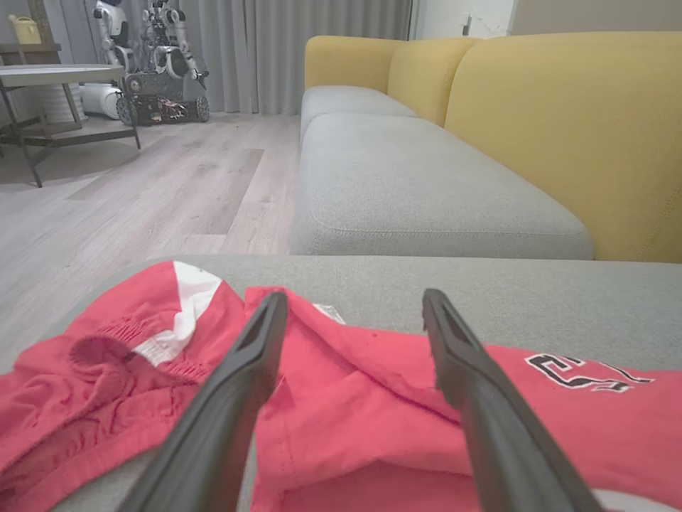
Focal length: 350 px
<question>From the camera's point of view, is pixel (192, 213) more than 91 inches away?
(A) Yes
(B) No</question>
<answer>B</answer>
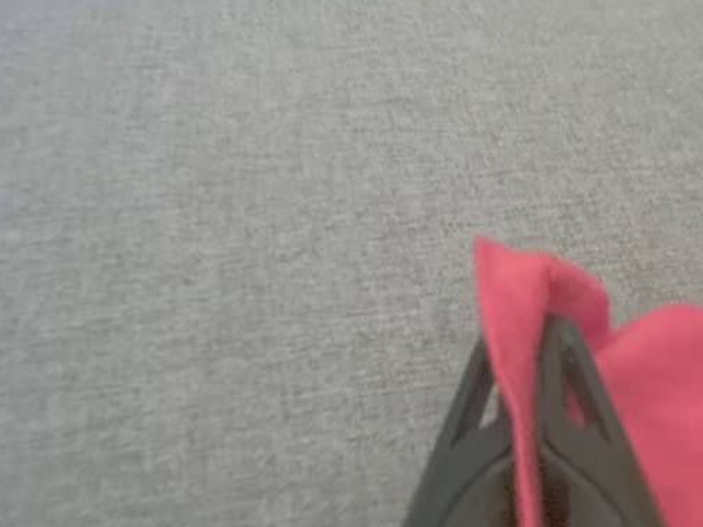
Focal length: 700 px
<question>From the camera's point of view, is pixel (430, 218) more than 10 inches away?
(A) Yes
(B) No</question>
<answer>B</answer>
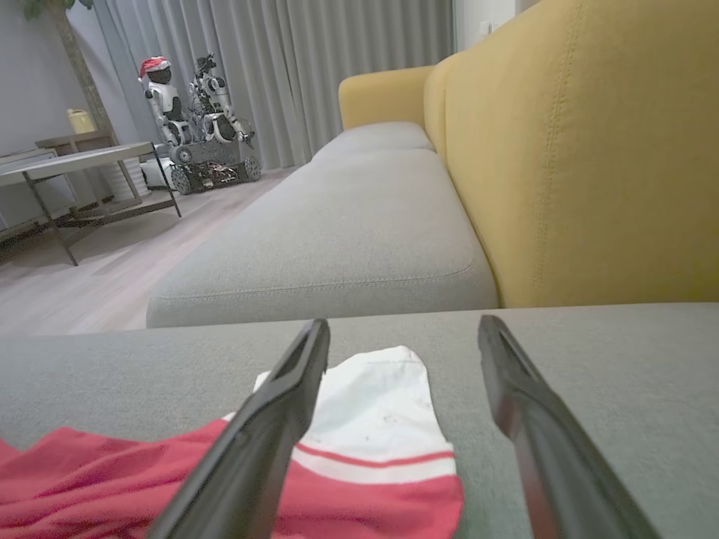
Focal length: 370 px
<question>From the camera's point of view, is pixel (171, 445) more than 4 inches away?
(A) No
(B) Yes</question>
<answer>B</answer>
